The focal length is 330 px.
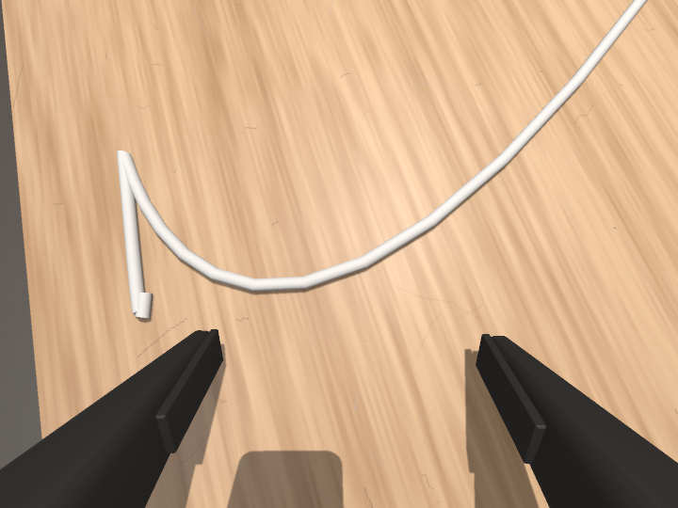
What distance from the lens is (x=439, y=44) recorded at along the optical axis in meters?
0.151

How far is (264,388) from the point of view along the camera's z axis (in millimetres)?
118

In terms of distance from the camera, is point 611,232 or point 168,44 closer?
point 611,232

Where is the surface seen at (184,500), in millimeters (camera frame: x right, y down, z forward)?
(-52, 82, 110)

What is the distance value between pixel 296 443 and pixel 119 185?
12.4cm

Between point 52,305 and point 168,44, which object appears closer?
point 52,305

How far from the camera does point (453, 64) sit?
0.487ft

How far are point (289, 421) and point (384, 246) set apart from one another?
0.234 ft

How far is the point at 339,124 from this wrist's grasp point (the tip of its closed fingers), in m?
0.093

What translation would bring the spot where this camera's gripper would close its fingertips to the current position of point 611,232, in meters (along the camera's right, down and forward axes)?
(0.103, -0.039, 0.018)

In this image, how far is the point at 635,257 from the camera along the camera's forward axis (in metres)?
0.126

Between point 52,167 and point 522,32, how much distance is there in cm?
21.7

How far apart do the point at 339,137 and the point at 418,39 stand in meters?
0.062

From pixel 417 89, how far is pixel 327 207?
0.222ft

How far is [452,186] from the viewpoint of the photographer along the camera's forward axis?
13.5 centimetres

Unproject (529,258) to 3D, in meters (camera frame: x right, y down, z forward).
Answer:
(0.073, 0.002, 0.127)

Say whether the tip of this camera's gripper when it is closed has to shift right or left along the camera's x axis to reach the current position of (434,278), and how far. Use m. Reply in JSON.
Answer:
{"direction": "right", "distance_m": 0.033}

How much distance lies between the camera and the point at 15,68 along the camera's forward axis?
153mm

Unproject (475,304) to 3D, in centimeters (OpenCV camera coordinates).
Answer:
(5.1, 1.9, 12.3)

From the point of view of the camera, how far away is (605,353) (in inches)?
4.66

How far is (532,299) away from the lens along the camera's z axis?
0.405 feet

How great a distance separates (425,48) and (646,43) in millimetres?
99

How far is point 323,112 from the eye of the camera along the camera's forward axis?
14.4 centimetres
